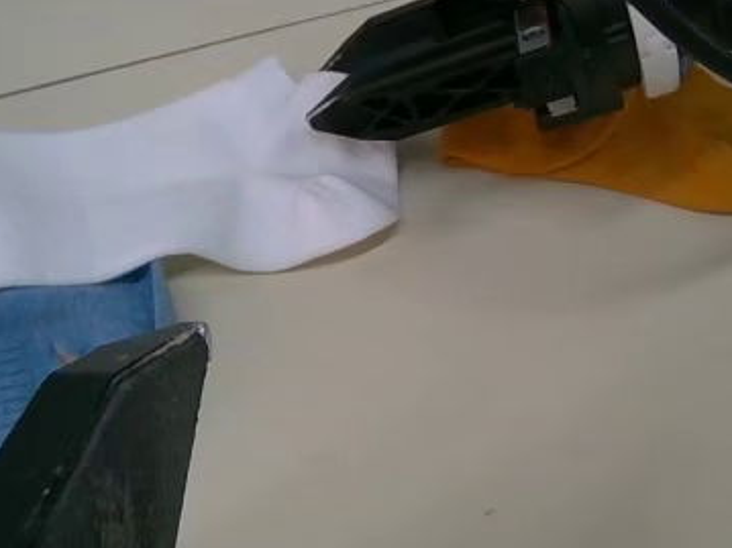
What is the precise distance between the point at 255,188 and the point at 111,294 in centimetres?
6.6

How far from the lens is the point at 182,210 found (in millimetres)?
261

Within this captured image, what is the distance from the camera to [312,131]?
0.28m

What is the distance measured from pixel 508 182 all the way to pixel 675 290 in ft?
0.22

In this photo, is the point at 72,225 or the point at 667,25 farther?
the point at 72,225

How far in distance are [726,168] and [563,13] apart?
10.2cm

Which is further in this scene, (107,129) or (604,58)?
(107,129)

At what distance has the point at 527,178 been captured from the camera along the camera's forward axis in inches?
11.12

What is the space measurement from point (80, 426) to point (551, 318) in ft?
0.61

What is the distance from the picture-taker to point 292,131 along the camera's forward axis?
11.32 inches

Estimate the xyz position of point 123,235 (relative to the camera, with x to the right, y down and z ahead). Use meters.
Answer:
(-0.073, -0.012, 0.250)

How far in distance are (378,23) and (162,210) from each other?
0.301 ft

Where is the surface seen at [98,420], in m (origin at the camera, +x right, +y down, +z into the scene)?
(-0.023, 0.013, 0.071)

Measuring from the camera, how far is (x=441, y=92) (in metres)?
0.25

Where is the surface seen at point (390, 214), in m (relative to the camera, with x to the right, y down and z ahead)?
(0.008, -0.019, 0.262)

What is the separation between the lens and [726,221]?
0.27m

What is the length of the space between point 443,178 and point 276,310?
0.08 meters

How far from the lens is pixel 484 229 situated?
0.860ft

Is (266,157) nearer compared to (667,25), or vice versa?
(667,25)

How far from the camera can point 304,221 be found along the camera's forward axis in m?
0.26

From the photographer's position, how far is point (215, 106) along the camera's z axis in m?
0.30
